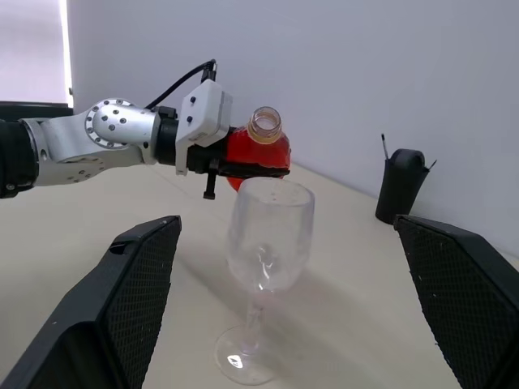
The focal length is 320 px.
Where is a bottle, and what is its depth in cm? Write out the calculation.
Location: (260, 142)
Endpoints: (258, 164), (261, 107)
Size in pixels = sqrt((261 - 258)^2 + (164 - 107)^2) = 57 px
Actual size: about 5.4 cm
Distance = focal length * actual size / size in pixels = 320 * 5.4 / 57 = 30.3 cm
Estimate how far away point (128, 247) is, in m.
0.073
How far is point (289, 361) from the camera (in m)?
0.316
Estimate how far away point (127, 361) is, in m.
0.064
